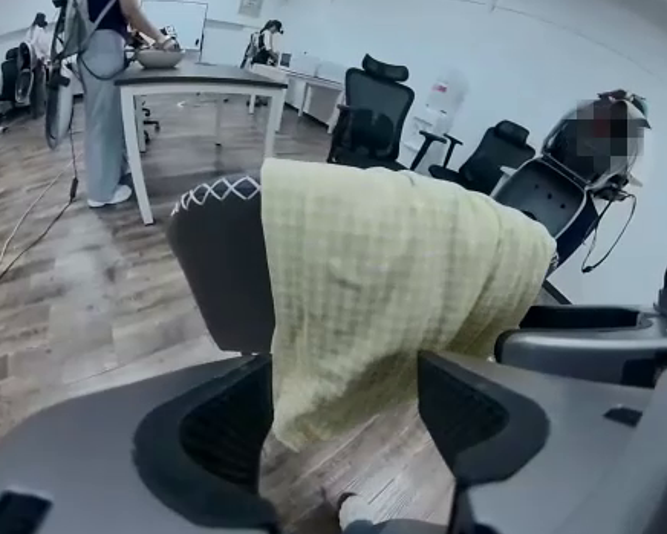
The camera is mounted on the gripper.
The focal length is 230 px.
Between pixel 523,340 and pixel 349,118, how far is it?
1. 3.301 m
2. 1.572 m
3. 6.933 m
2
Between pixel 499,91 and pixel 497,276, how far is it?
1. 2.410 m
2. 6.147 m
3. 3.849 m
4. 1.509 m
1
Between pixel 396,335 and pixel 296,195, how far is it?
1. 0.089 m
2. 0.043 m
1
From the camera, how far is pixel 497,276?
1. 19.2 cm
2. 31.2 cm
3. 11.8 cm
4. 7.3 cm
3
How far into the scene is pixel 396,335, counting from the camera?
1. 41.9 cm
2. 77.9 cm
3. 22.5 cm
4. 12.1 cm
4
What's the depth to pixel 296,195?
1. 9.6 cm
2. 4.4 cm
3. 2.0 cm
1
